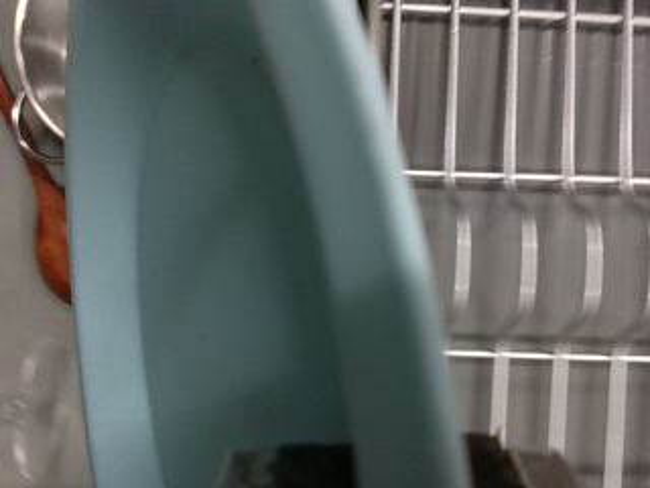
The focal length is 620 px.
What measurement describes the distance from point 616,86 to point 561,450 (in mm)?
197

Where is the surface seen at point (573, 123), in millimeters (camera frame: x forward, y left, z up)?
(326, -124, 62)

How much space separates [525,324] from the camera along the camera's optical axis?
1.098 feet

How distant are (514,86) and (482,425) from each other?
0.180 meters

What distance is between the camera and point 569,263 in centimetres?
33.5

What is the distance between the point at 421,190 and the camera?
33.2cm

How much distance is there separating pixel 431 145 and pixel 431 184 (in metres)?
0.021

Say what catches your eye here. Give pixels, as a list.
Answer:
- plate (224, 265)

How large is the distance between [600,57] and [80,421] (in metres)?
0.341

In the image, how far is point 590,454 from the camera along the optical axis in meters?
0.339

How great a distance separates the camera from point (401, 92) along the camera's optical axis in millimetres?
331

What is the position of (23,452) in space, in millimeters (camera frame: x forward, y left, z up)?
(337, 168, -113)

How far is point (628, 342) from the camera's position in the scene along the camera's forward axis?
1.102 feet

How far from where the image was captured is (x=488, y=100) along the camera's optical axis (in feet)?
1.091

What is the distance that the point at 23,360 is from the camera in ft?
1.109
